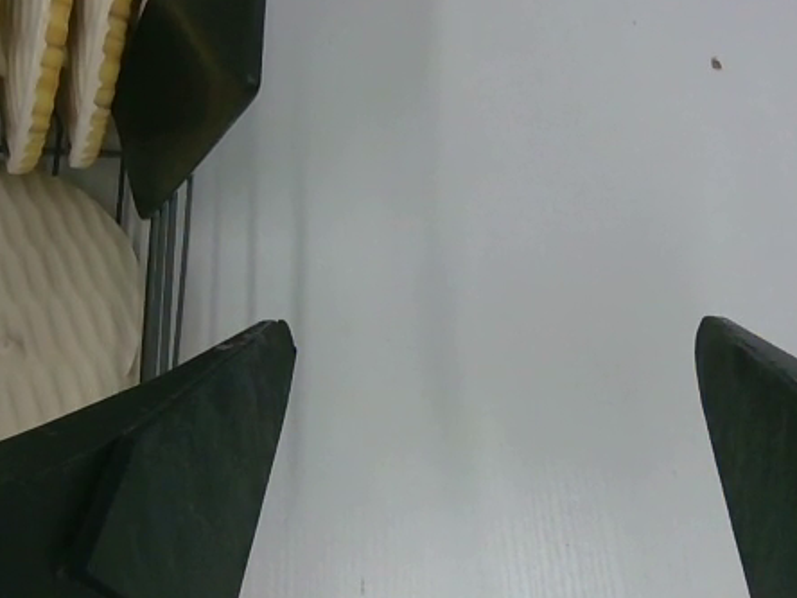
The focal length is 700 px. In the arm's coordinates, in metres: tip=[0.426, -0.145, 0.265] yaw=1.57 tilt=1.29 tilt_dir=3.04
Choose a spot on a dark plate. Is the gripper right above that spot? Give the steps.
Dark plate: pixel (192, 58)
Where the gripper would land: (349, 462)
Offset right in the image: about -0.079 m
Offset up in the image: about 0.097 m
Image right, in the arm's axes = (cos(yaw), sin(yaw)) = (cos(1.57), sin(1.57)) = (0.001, 1.000)
Image up, in the arm's axes = (-sin(yaw), cos(yaw)) = (-1.000, 0.001)
Move = offset right * image right + offset up * image up = -0.079 * (0.001, 1.000) + 0.097 * (-1.000, 0.001) = (-0.097, -0.079) m
New position = tip + move = (0.426, -0.145) + (-0.097, -0.079) = (0.329, -0.224) m
Length of the move = sqrt((-0.097)^2 + (-0.079)^2) = 0.125 m
Lined up (within 0.02 m)? 0.125 >= 0.02, so no
